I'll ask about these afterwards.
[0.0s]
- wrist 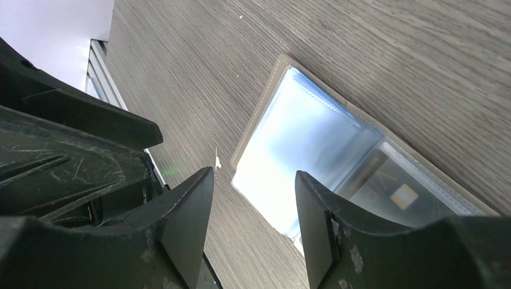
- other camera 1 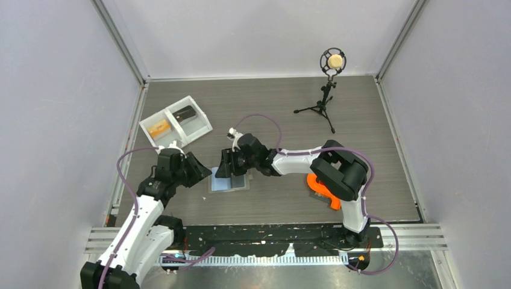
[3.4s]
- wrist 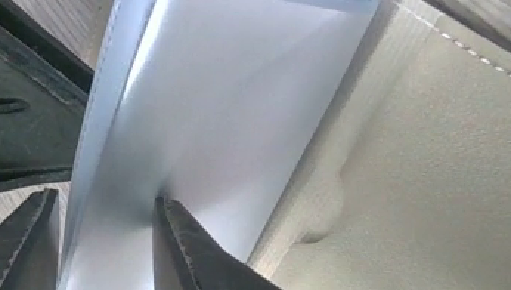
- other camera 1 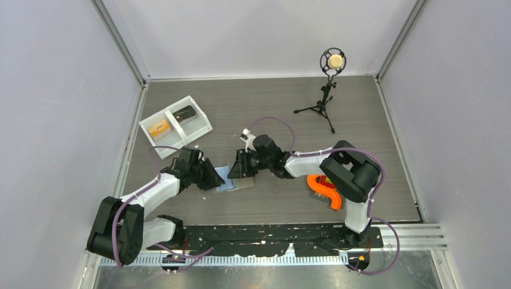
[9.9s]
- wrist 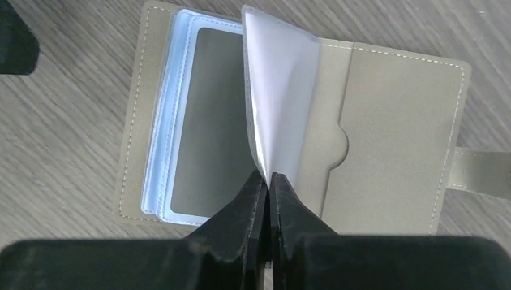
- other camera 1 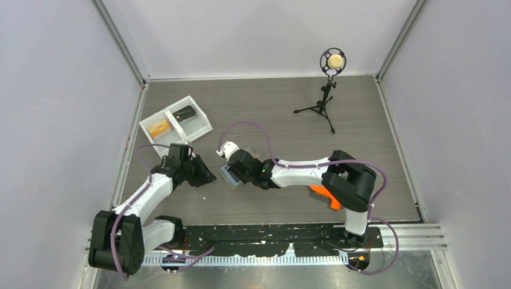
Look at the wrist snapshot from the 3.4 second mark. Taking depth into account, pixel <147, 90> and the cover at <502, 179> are 3 in apart.
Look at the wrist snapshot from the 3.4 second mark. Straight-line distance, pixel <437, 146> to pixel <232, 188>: 2 in.
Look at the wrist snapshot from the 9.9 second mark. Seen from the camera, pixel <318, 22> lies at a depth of 7 in.
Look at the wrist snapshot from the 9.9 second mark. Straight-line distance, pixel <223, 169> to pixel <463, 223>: 6 in.
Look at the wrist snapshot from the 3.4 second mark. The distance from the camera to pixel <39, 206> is 5 in.
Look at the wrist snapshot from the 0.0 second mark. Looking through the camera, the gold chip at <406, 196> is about 5 in away.
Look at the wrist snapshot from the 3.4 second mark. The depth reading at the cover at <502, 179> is 6 in.
